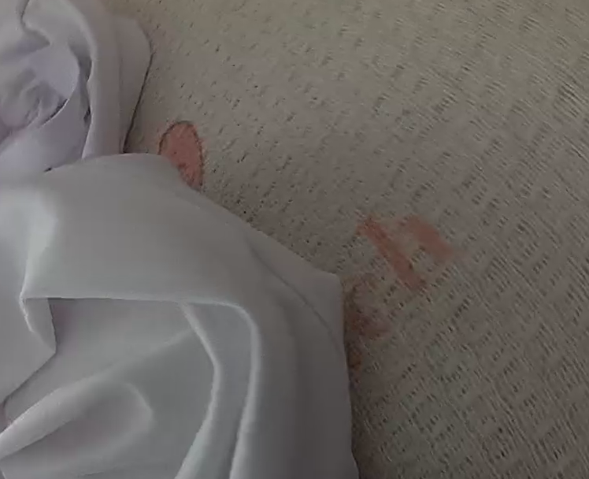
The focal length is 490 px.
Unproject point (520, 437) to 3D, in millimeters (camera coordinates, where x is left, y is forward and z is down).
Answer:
(-48, 87, 35)

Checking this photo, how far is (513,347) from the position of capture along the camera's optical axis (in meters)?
0.09

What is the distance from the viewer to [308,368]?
0.10m

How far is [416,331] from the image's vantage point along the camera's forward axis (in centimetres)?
10.6

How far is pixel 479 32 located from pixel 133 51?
0.446 ft

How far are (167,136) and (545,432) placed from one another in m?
0.15

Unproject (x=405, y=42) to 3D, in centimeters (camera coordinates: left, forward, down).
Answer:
(-3.1, 11.8, -5.1)

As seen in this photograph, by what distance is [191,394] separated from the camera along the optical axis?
96 mm

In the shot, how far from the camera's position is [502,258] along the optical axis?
0.10m

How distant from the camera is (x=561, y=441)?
0.08 meters

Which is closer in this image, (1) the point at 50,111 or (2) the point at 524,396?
(2) the point at 524,396

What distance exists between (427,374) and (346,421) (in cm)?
2.1

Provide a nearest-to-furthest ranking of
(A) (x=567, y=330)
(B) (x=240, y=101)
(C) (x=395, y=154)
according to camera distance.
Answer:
(A) (x=567, y=330), (C) (x=395, y=154), (B) (x=240, y=101)

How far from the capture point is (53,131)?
0.519 ft

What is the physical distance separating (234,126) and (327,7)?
1.91 inches

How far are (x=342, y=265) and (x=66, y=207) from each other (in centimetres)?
6.6

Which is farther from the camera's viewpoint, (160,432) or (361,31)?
(361,31)

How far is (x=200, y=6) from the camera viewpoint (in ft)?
0.57

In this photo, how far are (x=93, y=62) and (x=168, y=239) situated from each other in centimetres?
9.7

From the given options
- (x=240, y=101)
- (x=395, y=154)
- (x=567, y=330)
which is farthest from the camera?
(x=240, y=101)

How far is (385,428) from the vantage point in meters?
0.10

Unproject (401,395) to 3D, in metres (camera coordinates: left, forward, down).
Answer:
(-0.025, 0.105, 0.033)

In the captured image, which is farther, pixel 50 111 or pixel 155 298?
pixel 50 111
